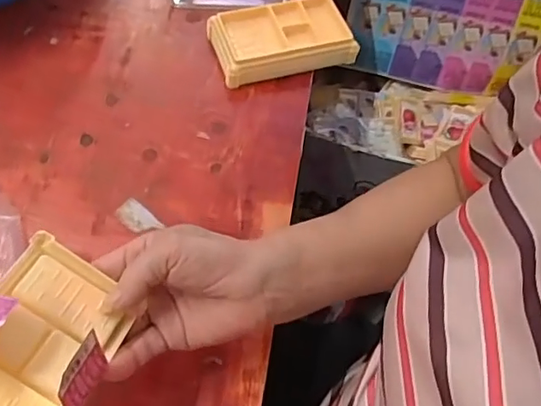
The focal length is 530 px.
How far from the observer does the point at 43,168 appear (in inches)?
18.27

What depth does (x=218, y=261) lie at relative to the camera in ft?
1.052

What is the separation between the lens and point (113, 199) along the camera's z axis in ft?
1.503

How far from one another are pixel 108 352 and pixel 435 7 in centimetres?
76.1

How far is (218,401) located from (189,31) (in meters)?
0.377

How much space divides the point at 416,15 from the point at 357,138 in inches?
9.38

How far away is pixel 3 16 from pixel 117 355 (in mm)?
424

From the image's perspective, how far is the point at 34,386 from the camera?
28.1cm

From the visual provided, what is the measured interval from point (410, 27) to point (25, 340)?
0.782 meters

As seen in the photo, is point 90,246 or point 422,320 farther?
point 90,246

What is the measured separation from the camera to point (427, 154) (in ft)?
2.660

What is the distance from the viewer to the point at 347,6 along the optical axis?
0.864 m

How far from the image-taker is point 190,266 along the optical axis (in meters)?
0.317

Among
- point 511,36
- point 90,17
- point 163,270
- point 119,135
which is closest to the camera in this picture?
point 163,270

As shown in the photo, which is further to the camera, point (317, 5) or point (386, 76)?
point (386, 76)

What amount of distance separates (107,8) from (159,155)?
0.207m

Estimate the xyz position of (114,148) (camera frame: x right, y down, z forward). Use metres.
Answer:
(-0.148, -0.051, 0.484)

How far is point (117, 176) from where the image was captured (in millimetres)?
468

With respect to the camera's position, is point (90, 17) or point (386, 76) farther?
point (386, 76)

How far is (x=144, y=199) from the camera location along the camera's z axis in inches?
18.21

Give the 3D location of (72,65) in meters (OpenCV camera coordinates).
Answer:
(-0.206, -0.143, 0.527)

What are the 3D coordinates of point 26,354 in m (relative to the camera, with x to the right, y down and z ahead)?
(-0.137, 0.084, 0.288)

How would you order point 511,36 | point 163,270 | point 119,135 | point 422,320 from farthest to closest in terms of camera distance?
point 511,36 > point 119,135 > point 163,270 > point 422,320
